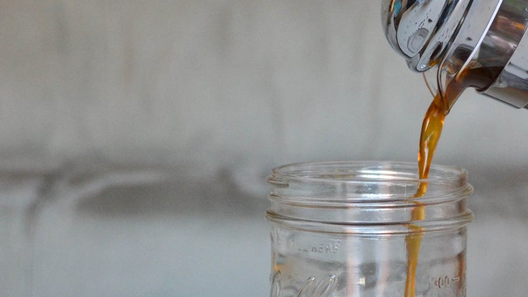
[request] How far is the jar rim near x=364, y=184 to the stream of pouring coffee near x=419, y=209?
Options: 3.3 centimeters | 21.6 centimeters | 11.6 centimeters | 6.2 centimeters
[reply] 3.3 centimeters
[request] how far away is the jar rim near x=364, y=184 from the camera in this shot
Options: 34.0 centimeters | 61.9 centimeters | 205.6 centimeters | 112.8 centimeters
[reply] 61.9 centimeters
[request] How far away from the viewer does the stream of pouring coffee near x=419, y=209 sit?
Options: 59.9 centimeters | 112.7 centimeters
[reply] 59.9 centimeters
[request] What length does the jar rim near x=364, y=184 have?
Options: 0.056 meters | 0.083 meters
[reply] 0.083 meters
